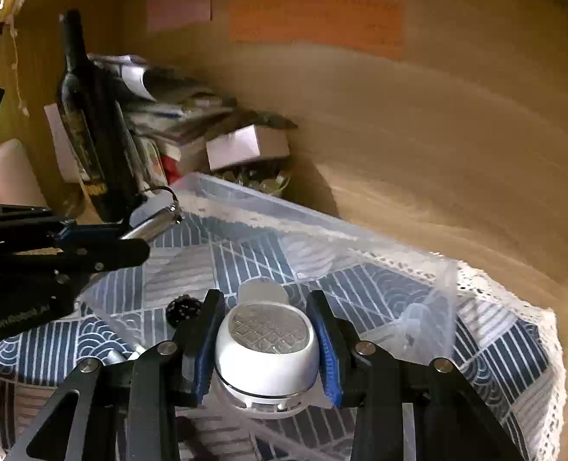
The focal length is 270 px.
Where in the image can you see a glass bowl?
(262, 179)

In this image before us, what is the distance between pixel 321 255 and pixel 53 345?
28.9 centimetres

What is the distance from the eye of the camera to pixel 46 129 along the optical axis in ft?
0.89

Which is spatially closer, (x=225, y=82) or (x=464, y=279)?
(x=464, y=279)

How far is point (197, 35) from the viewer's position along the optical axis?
0.919 ft

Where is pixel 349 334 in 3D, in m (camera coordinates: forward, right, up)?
(0.089, 0.024, -0.037)

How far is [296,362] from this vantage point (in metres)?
0.08

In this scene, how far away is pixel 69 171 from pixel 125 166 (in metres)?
0.16

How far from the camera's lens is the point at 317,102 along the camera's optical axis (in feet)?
0.89

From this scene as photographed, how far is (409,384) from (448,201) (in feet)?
0.81

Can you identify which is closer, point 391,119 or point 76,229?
point 76,229

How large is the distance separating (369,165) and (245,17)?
231 millimetres

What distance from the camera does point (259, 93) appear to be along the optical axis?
299 mm

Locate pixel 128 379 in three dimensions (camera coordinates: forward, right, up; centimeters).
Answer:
(6.1, -4.6, -4.5)

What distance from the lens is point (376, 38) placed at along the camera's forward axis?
0.20m

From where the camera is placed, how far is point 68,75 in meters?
0.19

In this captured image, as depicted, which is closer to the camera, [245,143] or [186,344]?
[186,344]

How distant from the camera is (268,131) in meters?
0.28

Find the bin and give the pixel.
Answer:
(314,224)

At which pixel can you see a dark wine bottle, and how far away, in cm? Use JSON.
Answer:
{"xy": [94, 129], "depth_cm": 23.0}
